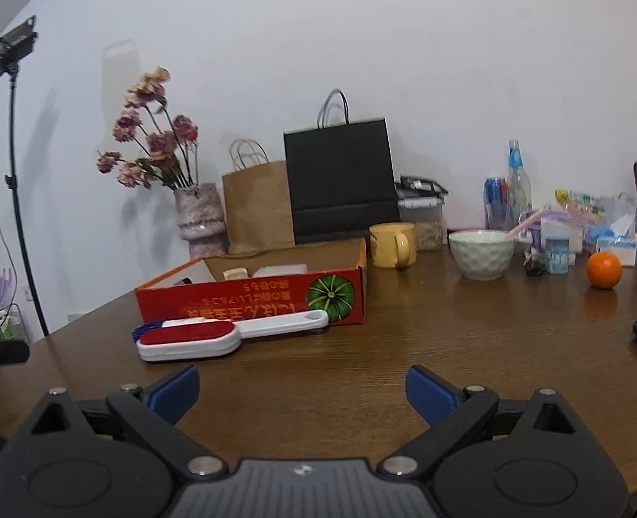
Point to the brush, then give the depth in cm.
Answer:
(197,340), 34.6 cm

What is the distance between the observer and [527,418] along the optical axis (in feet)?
0.21

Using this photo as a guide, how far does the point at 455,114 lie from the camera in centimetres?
77.7

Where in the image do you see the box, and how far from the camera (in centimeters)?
(254,298), 41.2 centimeters

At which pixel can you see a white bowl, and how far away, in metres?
[480, 253], 0.481 metres

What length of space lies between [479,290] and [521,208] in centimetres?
41.9

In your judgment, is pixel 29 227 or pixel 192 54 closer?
pixel 192 54

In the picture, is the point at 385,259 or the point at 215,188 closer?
the point at 385,259

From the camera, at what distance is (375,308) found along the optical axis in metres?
0.45

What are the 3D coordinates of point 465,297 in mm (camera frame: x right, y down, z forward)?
(211, 52, 443)

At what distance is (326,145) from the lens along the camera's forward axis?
0.77 meters

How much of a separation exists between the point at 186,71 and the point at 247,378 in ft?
3.27

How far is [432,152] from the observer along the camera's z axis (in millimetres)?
814

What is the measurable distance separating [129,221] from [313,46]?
84.5cm

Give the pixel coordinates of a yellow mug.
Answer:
(392, 244)

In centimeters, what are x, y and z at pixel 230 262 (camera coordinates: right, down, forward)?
(-17.6, 0.5, 65.1)

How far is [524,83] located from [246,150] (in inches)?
32.73

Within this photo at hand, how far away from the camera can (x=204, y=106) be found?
2.973ft

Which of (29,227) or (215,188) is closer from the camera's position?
(215,188)

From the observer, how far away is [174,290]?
42.6cm

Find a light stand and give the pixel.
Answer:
(13, 190)

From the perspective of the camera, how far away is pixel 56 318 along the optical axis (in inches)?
49.87
